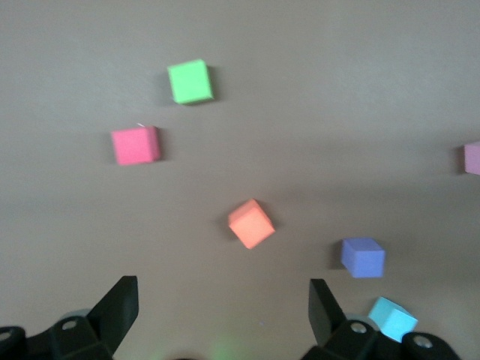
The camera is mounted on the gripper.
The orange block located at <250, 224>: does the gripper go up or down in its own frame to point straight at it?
To aim directly at the orange block located at <250, 224>, the end effector must shift, in its own frame, down.
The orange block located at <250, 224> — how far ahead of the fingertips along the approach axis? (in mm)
The axial distance from the jaws to the orange block located at <250, 224> is 386mm.
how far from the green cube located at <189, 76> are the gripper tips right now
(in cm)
The distance separating the green cube located at <189, 76> from the fingertips is 40.8cm.
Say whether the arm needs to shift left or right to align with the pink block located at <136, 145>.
With the gripper as reference, the pink block located at <136, 145> sits to the left.
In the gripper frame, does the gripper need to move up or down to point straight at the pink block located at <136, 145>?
In the gripper's own frame, pointing straight at the pink block located at <136, 145> requires the gripper to move up.
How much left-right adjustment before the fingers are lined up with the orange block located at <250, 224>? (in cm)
To be in line with the orange block located at <250, 224>, the fingertips should slide 2.6cm right.
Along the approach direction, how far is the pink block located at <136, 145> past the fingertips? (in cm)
Projected onto the approach axis, the distance from the fingertips to the pink block located at <136, 145> comes to 35.2cm.
